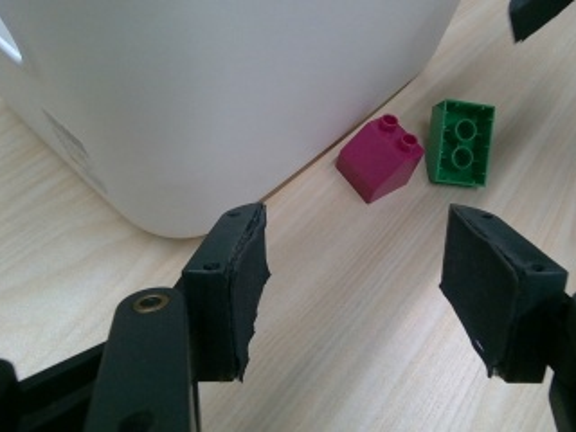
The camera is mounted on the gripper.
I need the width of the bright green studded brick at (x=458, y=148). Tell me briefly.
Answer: About 3.5 centimeters, judging by the image.
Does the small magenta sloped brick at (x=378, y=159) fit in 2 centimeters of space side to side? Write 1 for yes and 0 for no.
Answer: 0
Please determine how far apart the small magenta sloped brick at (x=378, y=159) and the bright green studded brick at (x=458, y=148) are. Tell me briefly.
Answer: That's roughly 5.5 centimeters.
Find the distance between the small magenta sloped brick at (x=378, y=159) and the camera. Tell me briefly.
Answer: Maybe 20.9 centimeters.
